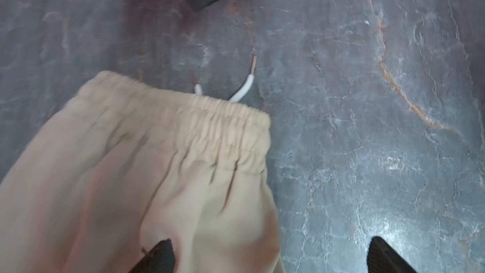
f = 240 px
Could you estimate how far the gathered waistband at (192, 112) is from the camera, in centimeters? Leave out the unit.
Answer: 16.9
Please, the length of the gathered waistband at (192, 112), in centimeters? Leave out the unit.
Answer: 14.4
